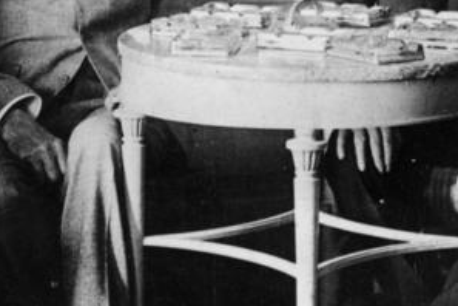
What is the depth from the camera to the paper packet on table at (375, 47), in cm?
227.1
